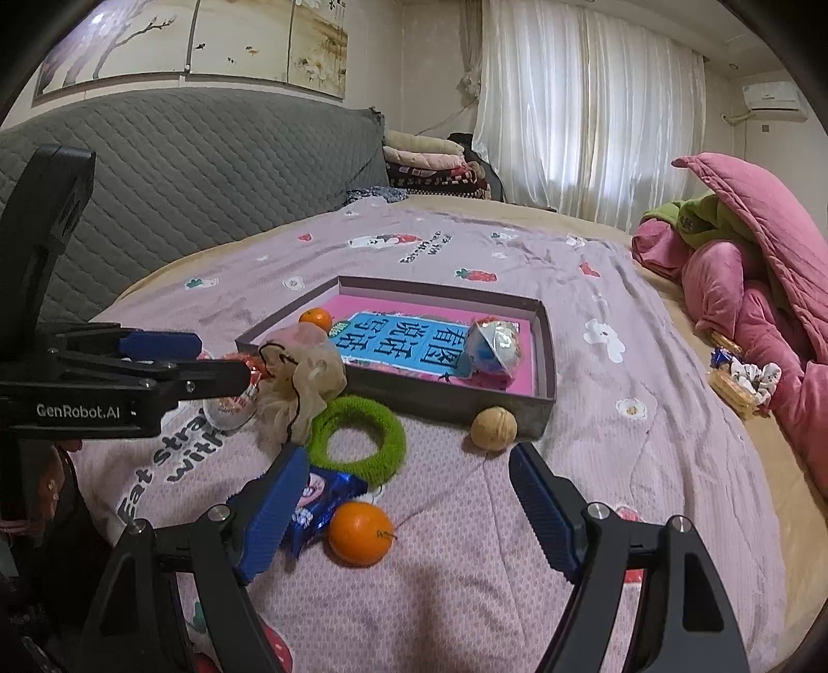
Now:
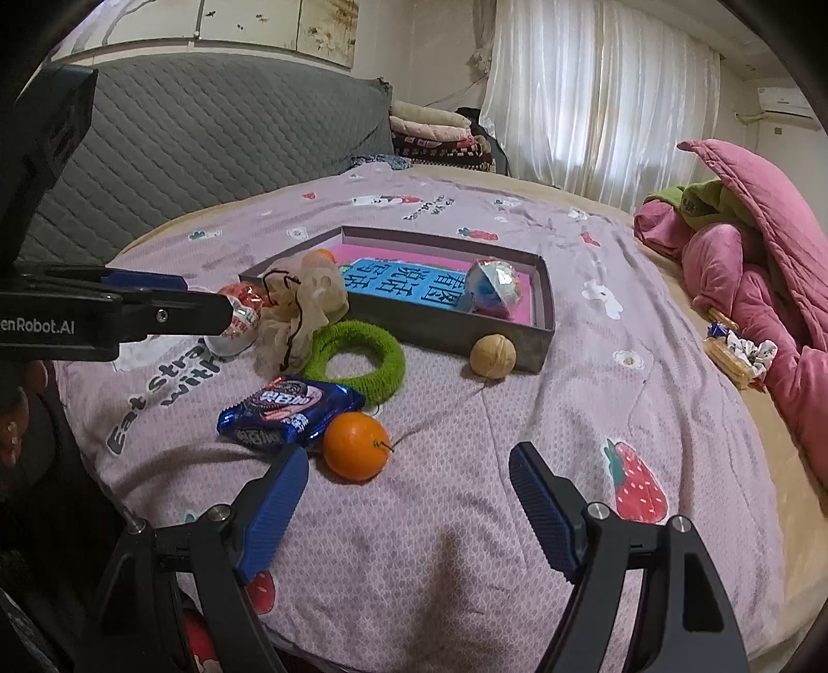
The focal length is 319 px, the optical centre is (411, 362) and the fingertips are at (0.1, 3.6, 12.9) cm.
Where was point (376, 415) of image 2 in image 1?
[379, 496]
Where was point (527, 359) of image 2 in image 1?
[529, 426]
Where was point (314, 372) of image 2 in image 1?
[316, 455]
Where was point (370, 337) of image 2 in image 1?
[370, 414]
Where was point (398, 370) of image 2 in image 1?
[399, 451]
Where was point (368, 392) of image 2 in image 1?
[370, 476]
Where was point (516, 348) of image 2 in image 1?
[517, 420]
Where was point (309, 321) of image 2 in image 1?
[307, 407]
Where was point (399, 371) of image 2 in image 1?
[400, 452]
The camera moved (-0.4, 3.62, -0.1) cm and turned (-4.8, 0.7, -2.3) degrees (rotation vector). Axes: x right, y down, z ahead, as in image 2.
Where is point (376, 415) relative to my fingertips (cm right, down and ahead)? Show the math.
Same point in image 1: (379, 496)
Lens distortion: too large to triangulate
Depth by eye ≈ 20.4 cm
Right of the camera = (x - centre x) * depth / focal length = (376 - 411) * 20.4 / 319 = -2.2 cm
Down from the camera = (y - centre y) * depth / focal length = (415 - 362) * 20.4 / 319 = 3.4 cm
Offset = (right, down, depth) - fingertips = (-2.2, 3.4, 20.4) - (0.1, 3.6, 12.9) = (-2.3, -0.2, 7.5) cm
Between the fingers? no
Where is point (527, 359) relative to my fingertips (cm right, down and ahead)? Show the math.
Same point in image 1: (529, 426)
Lens distortion: too large to triangulate
Depth by eye ≈ 23.5 cm
Right of the camera ≈ 9.0 cm
Down from the camera ≈ -0.3 cm
Offset = (right, down, depth) - fingertips = (9.0, -0.3, 23.5) - (0.1, 3.6, 12.9) = (8.9, -3.9, 10.6) cm
Between the fingers? no
